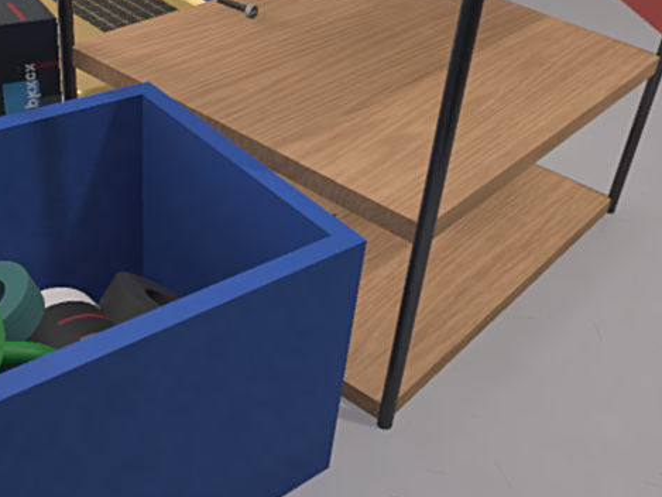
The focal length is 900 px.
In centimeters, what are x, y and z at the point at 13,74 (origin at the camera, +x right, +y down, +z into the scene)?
(-19.5, -10.7, 55.6)

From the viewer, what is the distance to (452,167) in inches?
21.63

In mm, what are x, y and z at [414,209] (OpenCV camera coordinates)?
(47, -22, 506)

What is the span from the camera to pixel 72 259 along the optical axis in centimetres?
57.9

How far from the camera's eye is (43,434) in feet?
1.196

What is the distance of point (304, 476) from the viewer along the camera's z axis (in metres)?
0.533

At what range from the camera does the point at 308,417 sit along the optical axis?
0.501 meters

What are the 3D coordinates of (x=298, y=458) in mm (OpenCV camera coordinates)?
(-18, 119, 517)

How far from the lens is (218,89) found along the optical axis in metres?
0.598

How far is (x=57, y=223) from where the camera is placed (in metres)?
0.556

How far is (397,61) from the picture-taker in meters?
0.668

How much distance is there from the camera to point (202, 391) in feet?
1.386

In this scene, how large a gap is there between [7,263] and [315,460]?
0.678 ft
